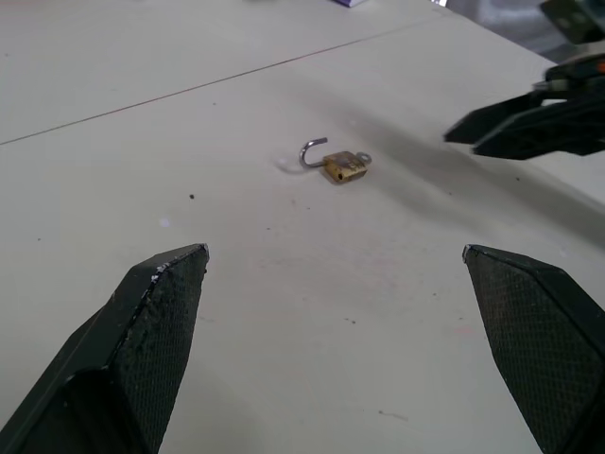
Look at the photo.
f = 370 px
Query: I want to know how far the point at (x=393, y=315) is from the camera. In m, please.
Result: 0.185m
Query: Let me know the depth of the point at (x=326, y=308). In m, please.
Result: 0.183m
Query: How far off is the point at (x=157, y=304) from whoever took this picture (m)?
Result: 0.070m
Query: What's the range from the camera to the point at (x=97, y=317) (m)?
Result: 0.063m
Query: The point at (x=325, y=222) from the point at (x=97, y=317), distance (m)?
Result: 0.168m
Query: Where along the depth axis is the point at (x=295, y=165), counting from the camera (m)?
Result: 0.254m
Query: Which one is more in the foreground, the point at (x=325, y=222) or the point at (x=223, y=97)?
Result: the point at (x=325, y=222)
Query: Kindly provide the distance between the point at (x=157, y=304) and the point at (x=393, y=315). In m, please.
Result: 0.139m
